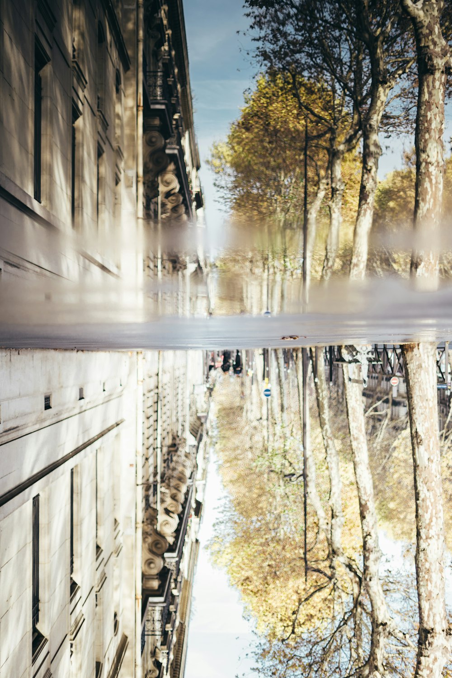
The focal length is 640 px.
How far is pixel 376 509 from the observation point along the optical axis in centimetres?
2316

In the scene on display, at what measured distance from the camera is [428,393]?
10.9 metres

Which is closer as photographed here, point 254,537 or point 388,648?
point 388,648

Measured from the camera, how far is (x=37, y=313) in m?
3.11

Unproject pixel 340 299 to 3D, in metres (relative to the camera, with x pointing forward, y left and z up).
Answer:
(3.58, -0.64, 0.22)

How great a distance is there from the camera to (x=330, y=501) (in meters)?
18.5

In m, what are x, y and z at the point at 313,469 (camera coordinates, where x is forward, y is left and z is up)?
(22.39, -3.05, -4.56)

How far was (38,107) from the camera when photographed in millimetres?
7598

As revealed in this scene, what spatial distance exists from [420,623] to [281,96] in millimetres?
20559

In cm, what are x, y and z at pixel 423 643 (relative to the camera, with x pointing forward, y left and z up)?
(1015, -313, -482)

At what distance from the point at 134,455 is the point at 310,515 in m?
9.65

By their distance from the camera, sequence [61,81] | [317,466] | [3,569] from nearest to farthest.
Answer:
[3,569], [61,81], [317,466]

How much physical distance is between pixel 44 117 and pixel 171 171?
13.2 metres

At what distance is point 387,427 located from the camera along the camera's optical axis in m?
32.2

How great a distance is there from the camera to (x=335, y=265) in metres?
24.8

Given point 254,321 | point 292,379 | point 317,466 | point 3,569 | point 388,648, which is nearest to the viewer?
point 254,321

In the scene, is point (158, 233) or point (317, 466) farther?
point (317, 466)

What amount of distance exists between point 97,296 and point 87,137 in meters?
7.62

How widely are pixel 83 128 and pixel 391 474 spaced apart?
20.3 m

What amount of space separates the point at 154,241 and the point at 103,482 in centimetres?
505

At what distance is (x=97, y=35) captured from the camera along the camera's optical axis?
1169 centimetres

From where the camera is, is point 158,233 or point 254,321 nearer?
point 254,321

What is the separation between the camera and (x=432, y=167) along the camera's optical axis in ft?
35.2
